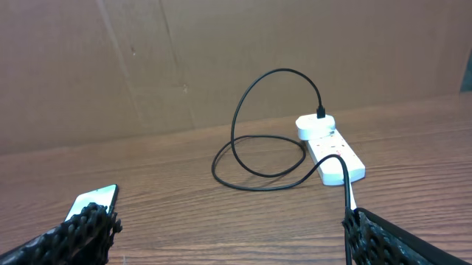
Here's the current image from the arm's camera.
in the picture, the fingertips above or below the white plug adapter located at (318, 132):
Below.
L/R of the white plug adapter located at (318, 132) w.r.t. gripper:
Right.
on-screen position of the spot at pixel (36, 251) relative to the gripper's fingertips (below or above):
Below.
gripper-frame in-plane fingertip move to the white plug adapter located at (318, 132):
15 cm right; 11 cm down.
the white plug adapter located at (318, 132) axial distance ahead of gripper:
33 cm.
